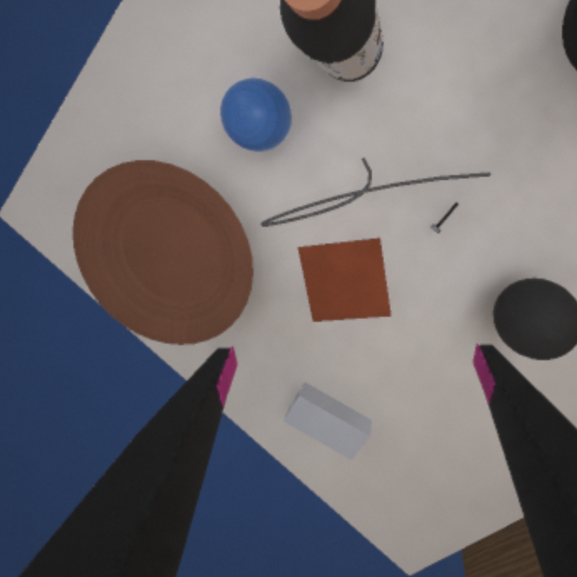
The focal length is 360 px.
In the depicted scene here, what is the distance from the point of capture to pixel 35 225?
0.433 metres

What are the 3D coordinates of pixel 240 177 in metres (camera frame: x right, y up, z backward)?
(-0.040, 0.110, -0.337)

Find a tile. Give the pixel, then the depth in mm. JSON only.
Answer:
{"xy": [346, 280], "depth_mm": 346}

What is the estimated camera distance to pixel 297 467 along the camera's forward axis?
469mm

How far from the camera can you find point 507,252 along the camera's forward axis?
28.9cm

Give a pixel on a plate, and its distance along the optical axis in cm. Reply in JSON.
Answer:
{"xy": [162, 252], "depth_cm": 39.4}

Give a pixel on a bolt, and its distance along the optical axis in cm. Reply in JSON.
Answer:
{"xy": [444, 219], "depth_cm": 28.8}

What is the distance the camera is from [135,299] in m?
0.421

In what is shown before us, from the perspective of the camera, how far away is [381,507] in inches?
18.00

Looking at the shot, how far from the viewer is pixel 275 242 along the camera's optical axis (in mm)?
354

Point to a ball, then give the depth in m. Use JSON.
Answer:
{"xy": [537, 319], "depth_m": 0.246}

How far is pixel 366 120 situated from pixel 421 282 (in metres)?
0.157

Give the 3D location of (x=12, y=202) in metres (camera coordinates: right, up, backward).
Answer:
(-0.288, 0.102, -0.429)

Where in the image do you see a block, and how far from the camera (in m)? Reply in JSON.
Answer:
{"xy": [329, 421], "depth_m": 0.396}

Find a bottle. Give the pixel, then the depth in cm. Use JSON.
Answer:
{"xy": [329, 9], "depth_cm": 14.9}

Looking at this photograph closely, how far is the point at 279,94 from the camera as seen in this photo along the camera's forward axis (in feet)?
0.856

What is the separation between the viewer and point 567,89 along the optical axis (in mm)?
223
